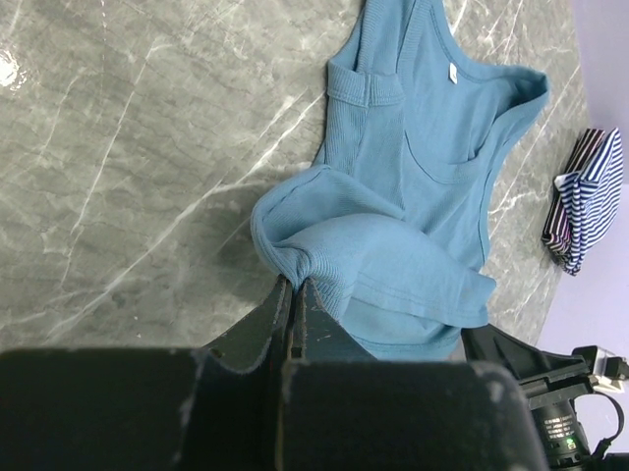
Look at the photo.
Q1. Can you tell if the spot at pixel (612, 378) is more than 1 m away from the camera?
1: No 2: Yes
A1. 1

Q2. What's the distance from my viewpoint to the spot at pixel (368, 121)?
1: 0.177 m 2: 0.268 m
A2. 2

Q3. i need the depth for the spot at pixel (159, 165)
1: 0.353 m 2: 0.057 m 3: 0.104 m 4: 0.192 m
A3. 4

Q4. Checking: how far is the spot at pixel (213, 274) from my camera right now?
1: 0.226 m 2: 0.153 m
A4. 1

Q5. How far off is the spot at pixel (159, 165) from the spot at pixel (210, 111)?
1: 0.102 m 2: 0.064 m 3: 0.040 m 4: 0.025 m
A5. 3

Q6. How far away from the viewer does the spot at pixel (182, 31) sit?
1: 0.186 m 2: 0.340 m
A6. 1

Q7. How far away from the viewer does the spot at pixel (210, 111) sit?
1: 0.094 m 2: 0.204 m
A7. 2

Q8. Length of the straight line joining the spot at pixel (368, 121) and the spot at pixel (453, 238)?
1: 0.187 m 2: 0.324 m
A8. 1

